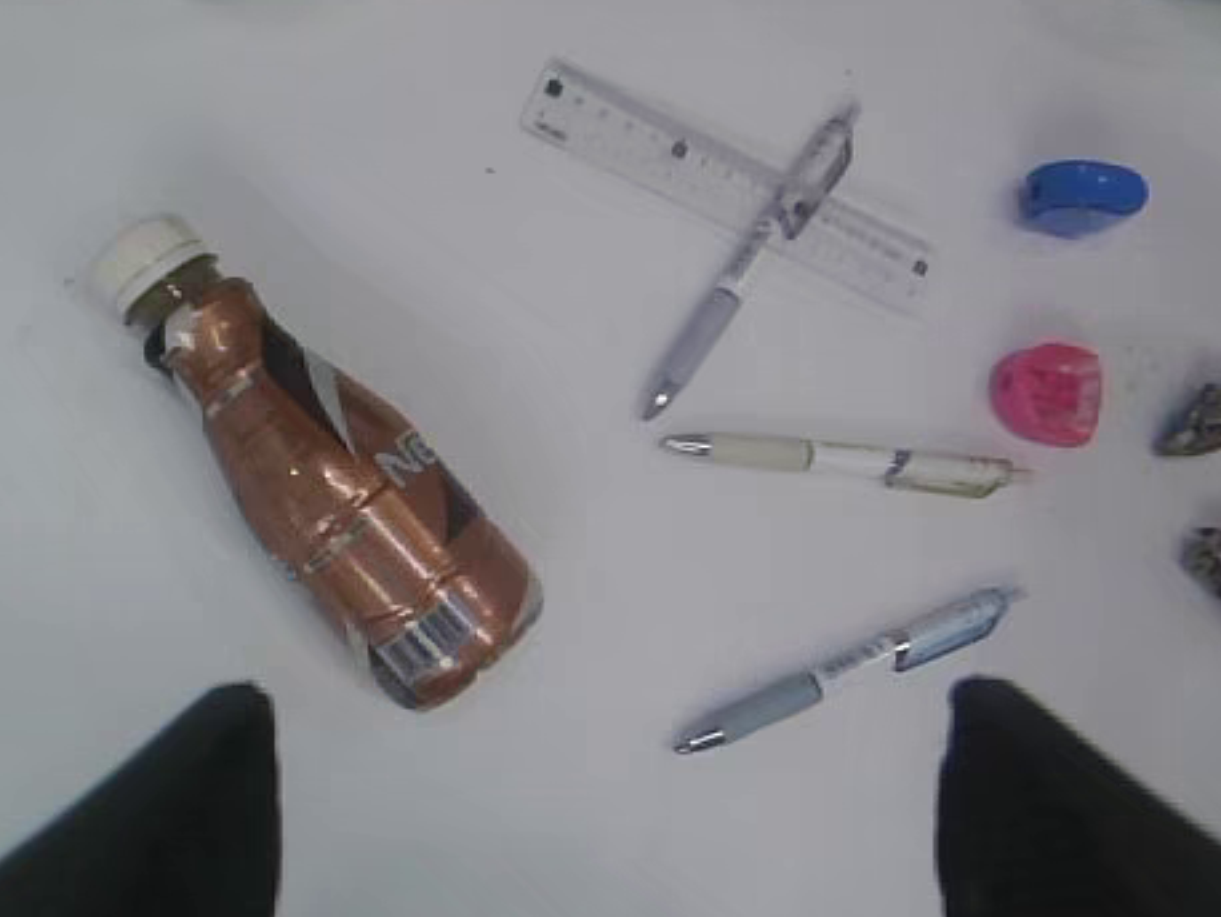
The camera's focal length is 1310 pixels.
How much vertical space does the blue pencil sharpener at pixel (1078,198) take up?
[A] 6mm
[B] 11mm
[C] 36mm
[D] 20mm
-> C
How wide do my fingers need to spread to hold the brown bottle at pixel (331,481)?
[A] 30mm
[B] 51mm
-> B
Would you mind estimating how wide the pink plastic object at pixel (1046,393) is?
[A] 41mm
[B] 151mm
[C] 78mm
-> A
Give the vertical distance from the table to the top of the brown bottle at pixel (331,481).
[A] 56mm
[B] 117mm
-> A
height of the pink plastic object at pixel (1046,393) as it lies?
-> 18mm
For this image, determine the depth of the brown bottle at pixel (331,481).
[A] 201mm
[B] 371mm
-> B
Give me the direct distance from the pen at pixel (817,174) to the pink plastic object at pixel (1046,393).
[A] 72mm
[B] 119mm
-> B
